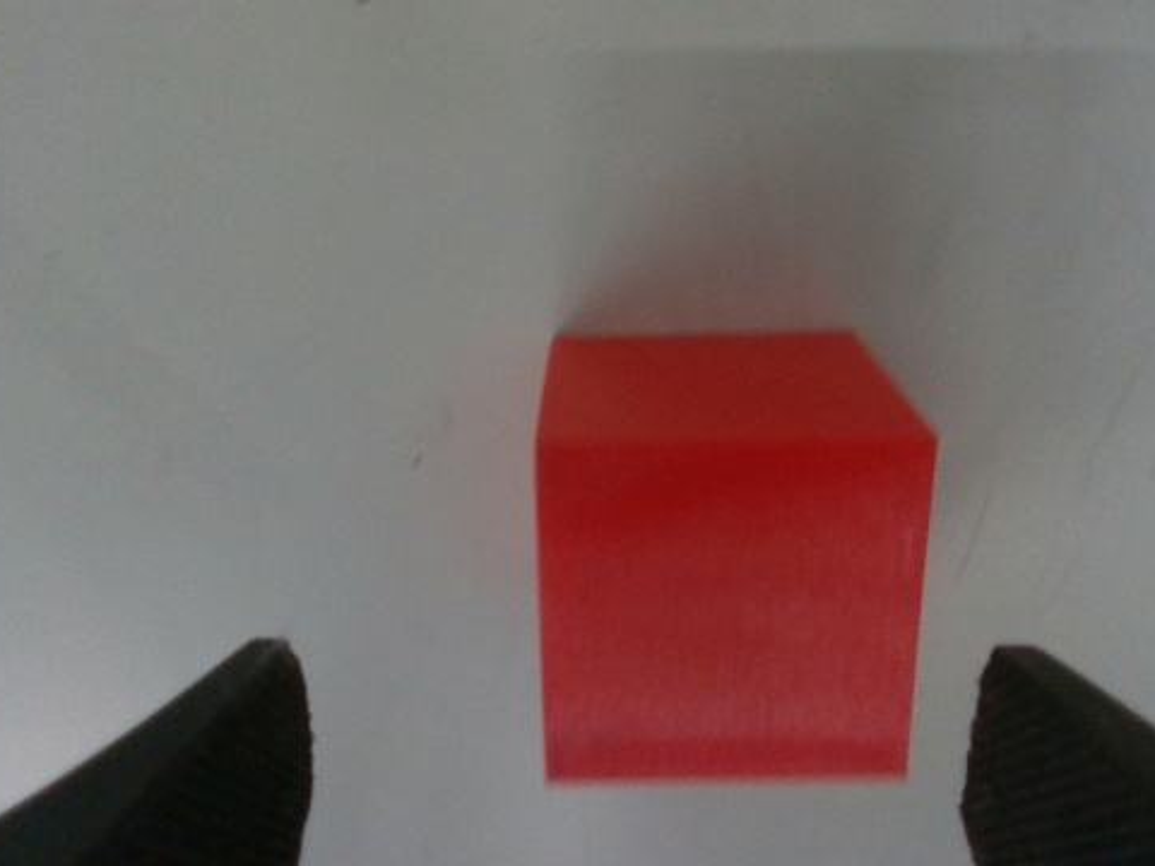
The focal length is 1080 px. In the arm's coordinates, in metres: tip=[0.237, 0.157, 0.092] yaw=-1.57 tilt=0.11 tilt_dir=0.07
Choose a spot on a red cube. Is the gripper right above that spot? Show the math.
Red cube: pixel (735, 554)
Spot straight below the gripper: (629, 669)
Offset right in the picture ~ 0.012 m
Offset up in the picture ~ 0.015 m
Picture right, in the arm's axes = (cos(yaw), sin(yaw)) = (cos(-1.57), sin(-1.57)) = (0.001, -1.000)
Picture up, in the arm's axes = (-sin(yaw), cos(yaw)) = (1.000, 0.001)
Move = offset right * picture right + offset up * picture up = 0.012 * (0.001, -1.000) + 0.015 * (1.000, 0.001) = (0.015, -0.012) m
New position = tip + move = (0.237, 0.157) + (0.015, -0.012) = (0.252, 0.145) m
Length of the move = sqrt(0.015**2 + (-0.012)**2) = 0.019 m
Lined up (within 0.02 m)? 0.019 < 0.02, so yes
